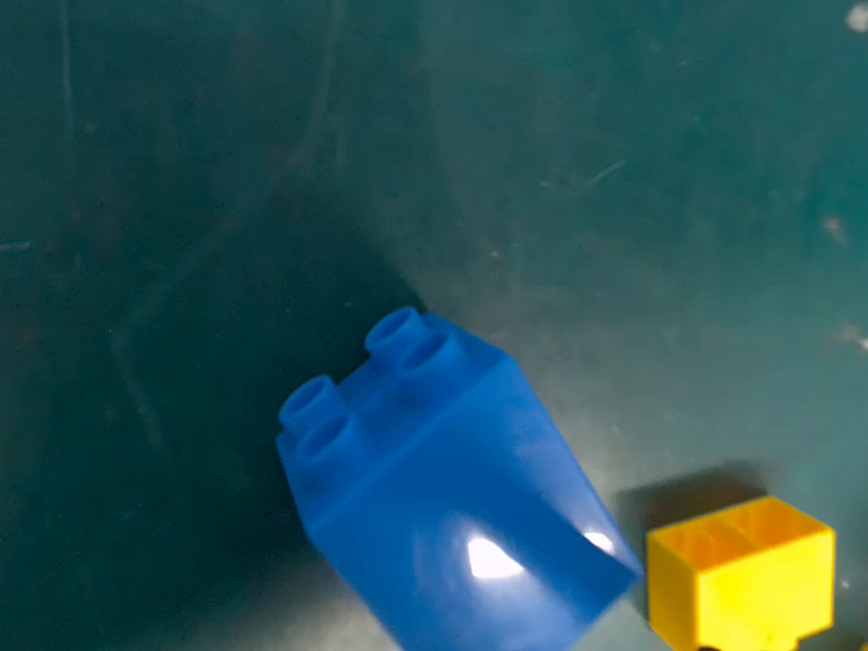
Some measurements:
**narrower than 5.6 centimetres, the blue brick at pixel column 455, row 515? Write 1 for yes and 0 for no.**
1

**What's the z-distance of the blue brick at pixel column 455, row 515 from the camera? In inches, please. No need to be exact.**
About 3 inches.

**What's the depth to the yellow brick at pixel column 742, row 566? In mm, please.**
About 123 millimetres.

